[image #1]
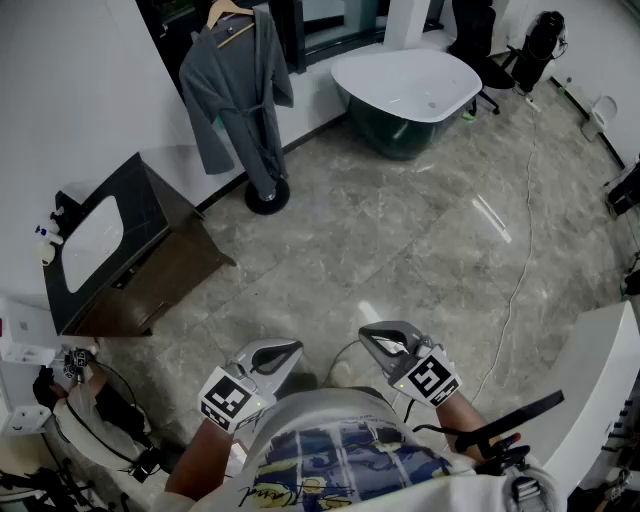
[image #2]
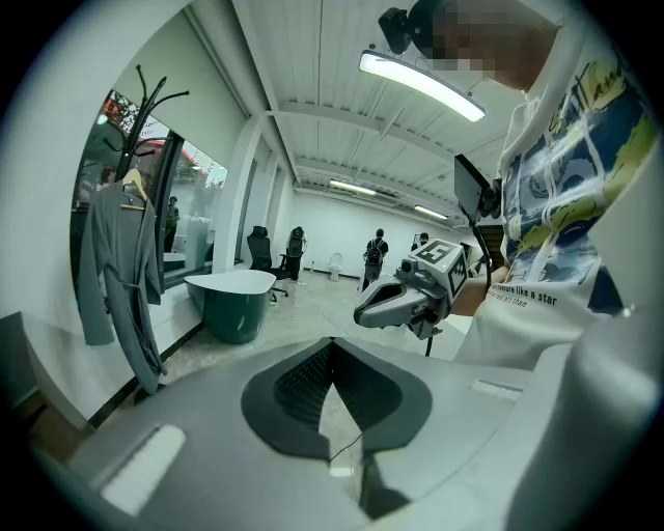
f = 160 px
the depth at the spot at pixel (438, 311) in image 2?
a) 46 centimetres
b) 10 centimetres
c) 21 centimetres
c
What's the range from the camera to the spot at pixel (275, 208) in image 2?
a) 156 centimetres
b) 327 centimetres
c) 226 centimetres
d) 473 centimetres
b
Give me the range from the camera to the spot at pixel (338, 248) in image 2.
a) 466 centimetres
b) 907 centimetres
a
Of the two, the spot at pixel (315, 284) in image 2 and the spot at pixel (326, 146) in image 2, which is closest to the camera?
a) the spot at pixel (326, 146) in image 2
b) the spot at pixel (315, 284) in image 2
a
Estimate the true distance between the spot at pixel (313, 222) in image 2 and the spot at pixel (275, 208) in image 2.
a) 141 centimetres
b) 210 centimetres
a
